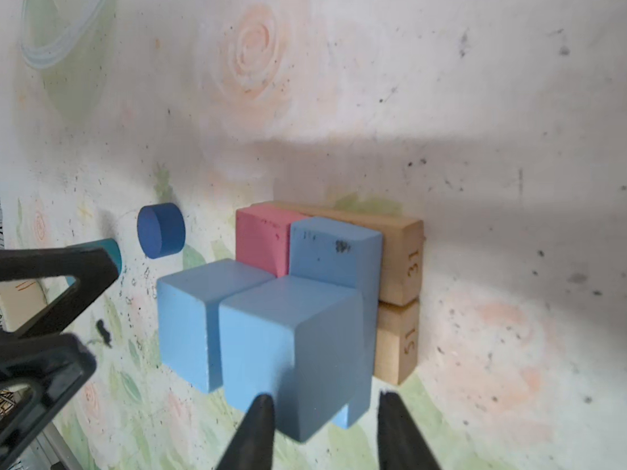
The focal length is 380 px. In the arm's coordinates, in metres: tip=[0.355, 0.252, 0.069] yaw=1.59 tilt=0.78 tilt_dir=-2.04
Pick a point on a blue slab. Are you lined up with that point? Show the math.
Blue slab: pixel (288, 324)
Spot straight below the gripper: (335, 404)
Error right in the picture ≈ -0.008 m
Error up in the picture ≈ 0.021 m
Picture right, in the arm's axes = (cos(yaw), sin(yaw)) = (cos(1.59), sin(1.59)) = (-0.019, 1.000)
Picture up, in the arm's axes = (-sin(yaw), cos(yaw)) = (-1.000, -0.019)
Move = error right * picture right + error up * picture up = -0.008 * (-0.019, 1.000) + 0.021 * (-1.000, -0.019) = (-0.021, -0.008) m
New position = tip + move = (0.355, 0.252) + (-0.021, -0.008) = (0.334, 0.244) m
Length of the move = sqrt((-0.021)^2 + (-0.008)^2) = 0.022 m
Lined up (within 0.02 m)? 0.022 >= 0.02, so no
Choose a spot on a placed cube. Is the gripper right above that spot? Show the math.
Placed cube: pixel (265, 223)
Spot straight below the gripper: (335, 404)
Error right in the picture ≈ -0.047 m
Error up in the picture ≈ 0.036 m
Picture right, in the arm's axes = (cos(yaw), sin(yaw)) = (cos(1.59), sin(1.59)) = (-0.019, 1.000)
Picture up, in the arm's axes = (-sin(yaw), cos(yaw)) = (-1.000, -0.019)
Move = error right * picture right + error up * picture up = -0.047 * (-0.019, 1.000) + 0.036 * (-1.000, -0.019) = (-0.035, -0.048) m
New position = tip + move = (0.355, 0.252) + (-0.035, -0.048) = (0.320, 0.204) m
Length of the move = sqrt((-0.035)^2 + (-0.048)^2) = 0.059 m
Lined up (within 0.02 m)? 0.059 >= 0.02, so no
